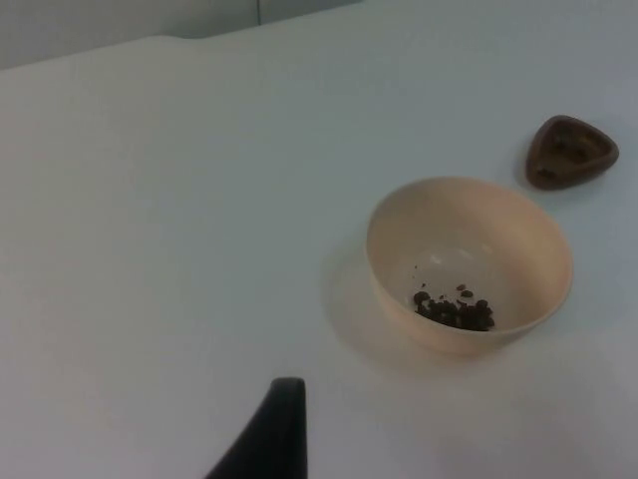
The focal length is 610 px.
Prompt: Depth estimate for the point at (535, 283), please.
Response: ~46.7 cm

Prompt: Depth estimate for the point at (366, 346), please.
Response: ~45.9 cm

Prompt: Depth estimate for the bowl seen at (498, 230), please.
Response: ~48.9 cm

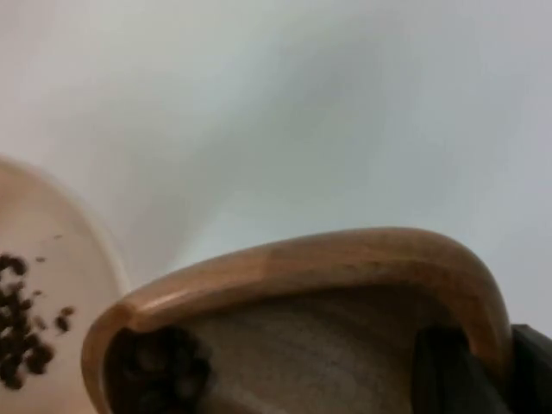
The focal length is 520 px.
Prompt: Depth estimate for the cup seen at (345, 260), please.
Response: ~10.7 cm

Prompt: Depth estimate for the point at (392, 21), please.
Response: ~37.9 cm

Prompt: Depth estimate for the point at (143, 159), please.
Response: ~36.2 cm

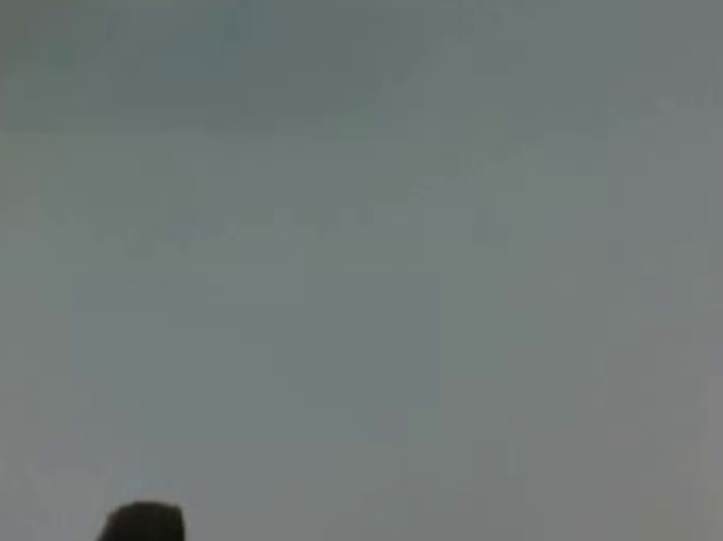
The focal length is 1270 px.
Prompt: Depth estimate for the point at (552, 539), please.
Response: ~42.8 cm

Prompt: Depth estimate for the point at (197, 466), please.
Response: ~44.3 cm

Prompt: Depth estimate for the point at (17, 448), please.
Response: ~44.6 cm

